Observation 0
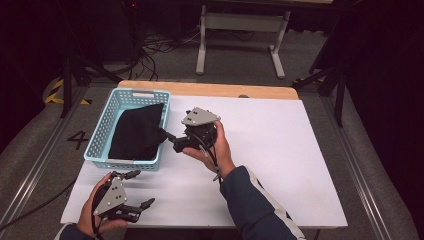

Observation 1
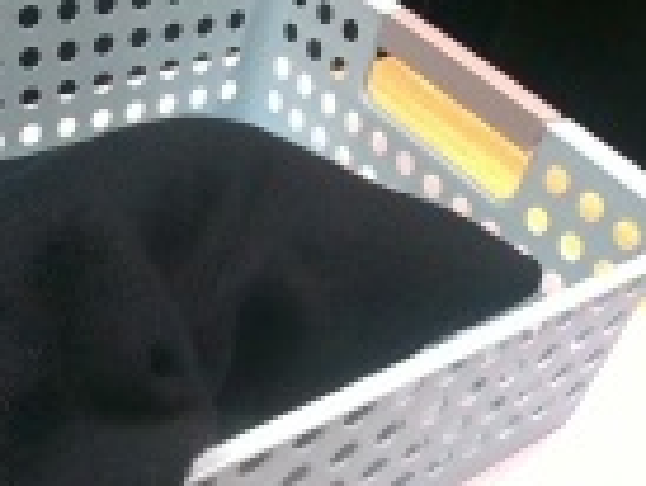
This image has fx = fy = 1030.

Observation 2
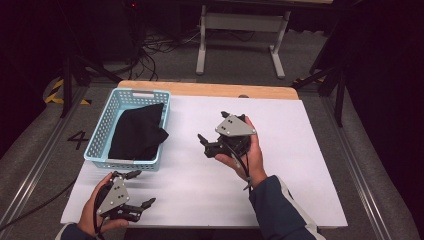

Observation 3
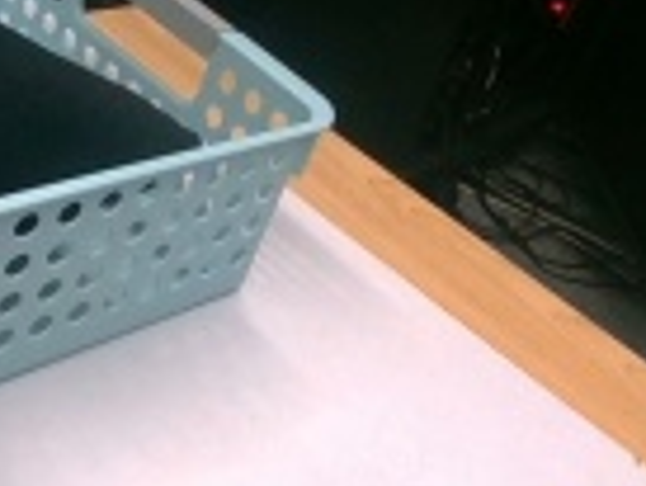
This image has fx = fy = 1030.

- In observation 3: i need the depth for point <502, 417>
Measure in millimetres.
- I'd say 396 mm.
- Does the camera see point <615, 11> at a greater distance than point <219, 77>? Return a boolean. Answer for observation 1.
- true
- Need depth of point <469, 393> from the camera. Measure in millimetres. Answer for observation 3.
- Roughly 402 mm.
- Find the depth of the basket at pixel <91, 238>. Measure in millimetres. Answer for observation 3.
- Around 311 mm.
